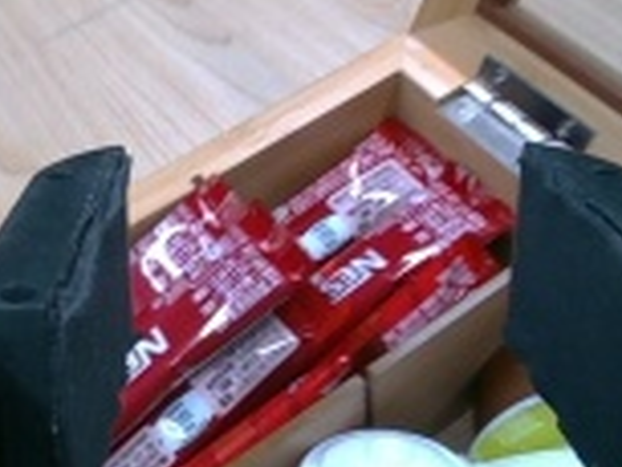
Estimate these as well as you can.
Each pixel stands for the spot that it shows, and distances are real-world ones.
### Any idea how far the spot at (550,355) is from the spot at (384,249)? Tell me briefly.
roughly 14.0 cm

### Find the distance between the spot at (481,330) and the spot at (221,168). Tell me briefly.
Around 7.7 cm, point to point.

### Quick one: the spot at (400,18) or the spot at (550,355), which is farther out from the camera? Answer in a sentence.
The spot at (400,18) is further away.

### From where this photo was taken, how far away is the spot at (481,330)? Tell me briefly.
22.0 cm or so.

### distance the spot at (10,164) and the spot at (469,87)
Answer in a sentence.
My estimate is 18.2 cm.

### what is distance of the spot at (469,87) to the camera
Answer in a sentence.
That's 24.5 cm.

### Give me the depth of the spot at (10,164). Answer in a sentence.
It's about 33.1 cm away.

